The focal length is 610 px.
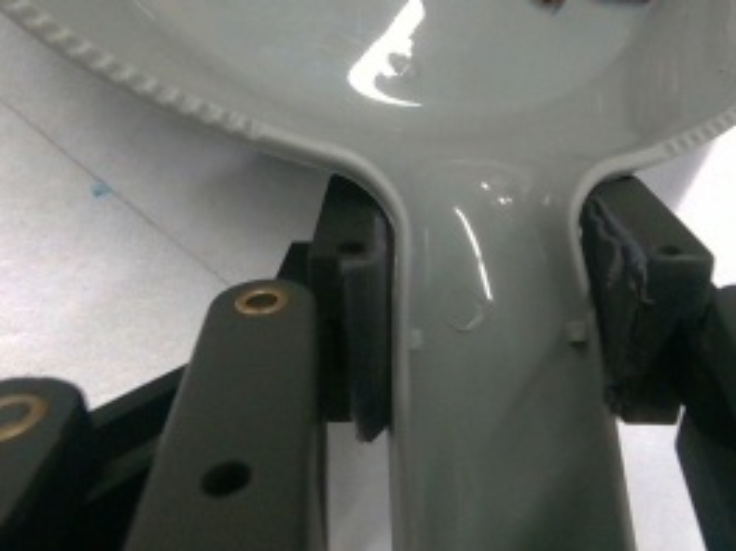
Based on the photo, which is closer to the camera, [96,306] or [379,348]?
[379,348]

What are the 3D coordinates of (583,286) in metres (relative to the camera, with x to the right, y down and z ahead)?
(0.029, 0.002, 0.078)

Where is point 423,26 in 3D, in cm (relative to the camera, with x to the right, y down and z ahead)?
(1.1, -4.8, 11.5)

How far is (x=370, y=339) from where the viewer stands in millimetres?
72

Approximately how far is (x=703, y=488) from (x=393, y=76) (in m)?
0.084

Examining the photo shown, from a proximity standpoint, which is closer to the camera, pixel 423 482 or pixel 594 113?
pixel 423 482

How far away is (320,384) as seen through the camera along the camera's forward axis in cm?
6.1

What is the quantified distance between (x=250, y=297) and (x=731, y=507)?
5.6 centimetres

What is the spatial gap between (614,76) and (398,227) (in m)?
0.068

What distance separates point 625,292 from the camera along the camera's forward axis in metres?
0.069

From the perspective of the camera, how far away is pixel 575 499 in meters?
0.068

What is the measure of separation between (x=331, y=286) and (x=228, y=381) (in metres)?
0.018

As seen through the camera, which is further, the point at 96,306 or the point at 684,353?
the point at 96,306

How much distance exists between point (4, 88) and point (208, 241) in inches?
1.71

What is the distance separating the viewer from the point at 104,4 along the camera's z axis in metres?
0.098

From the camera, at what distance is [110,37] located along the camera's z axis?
84mm

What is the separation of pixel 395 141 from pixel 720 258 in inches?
3.15

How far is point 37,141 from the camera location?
11.1cm

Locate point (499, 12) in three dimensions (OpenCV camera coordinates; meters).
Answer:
(0.026, -0.052, 0.118)

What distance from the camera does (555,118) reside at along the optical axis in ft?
0.372

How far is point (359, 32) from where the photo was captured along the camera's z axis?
0.369 feet
